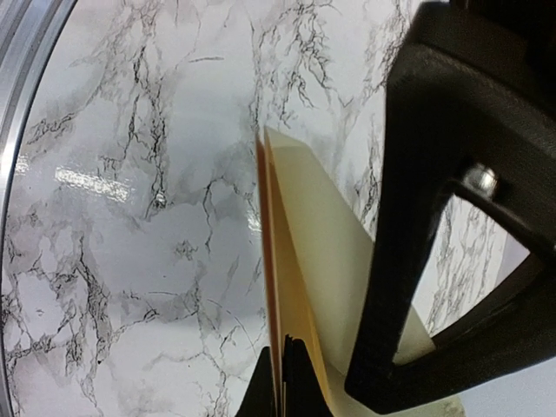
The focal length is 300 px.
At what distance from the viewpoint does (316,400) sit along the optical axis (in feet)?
0.199

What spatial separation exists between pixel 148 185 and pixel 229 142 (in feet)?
0.232

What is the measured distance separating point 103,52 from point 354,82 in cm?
22.7

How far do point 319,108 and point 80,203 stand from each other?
0.698ft

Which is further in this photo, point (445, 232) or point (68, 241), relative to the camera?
point (445, 232)

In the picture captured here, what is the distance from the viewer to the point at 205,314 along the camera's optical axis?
0.233 meters

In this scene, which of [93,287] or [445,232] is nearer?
[93,287]

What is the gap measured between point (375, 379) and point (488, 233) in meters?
0.490

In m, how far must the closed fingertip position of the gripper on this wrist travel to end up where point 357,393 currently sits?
0.035

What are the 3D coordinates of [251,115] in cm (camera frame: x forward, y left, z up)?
(23.3, 1.5, 7.3)

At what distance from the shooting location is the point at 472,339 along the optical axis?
0.166 ft

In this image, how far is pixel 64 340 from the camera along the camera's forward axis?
186mm

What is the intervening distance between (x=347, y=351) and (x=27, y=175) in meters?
0.228

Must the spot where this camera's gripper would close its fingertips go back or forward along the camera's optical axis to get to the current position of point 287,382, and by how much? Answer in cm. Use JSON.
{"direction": "back", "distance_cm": 2.5}

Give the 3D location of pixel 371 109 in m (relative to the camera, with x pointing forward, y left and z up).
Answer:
(0.282, -0.102, 0.099)

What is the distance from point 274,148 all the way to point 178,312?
0.155 m

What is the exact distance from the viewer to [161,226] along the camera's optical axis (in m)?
0.213

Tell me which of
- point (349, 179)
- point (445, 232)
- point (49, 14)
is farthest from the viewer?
point (445, 232)

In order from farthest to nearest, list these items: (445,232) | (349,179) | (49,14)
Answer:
(445,232) > (349,179) > (49,14)

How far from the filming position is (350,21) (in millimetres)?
264

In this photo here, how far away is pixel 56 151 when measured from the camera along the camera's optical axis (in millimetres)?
176

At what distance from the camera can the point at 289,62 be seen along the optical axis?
24.2cm

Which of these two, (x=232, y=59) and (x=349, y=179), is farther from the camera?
(x=349, y=179)

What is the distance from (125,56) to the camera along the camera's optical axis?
188mm

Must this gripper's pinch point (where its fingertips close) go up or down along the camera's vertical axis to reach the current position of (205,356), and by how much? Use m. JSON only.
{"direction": "down", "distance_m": 0.079}

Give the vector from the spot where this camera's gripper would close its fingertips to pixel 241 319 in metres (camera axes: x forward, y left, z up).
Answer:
(0.152, 0.027, -0.045)

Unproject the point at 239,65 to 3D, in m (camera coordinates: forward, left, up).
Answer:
(0.225, 0.026, 0.115)
